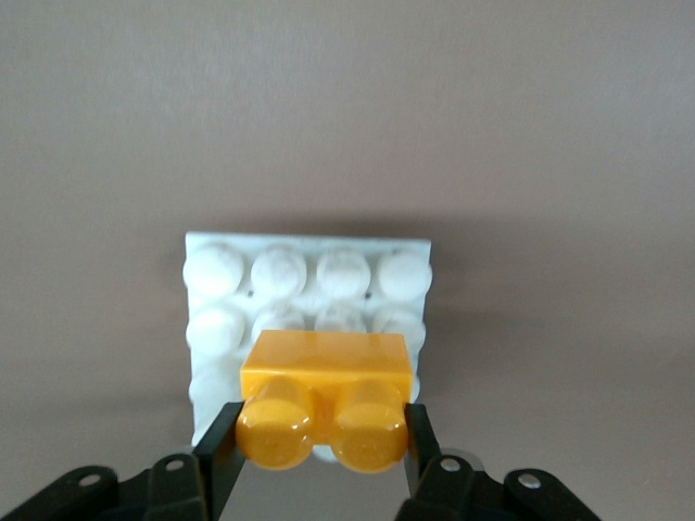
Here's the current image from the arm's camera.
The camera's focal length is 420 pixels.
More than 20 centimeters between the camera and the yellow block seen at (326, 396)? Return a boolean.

false

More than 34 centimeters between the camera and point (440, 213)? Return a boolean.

false

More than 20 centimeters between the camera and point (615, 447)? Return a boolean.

true

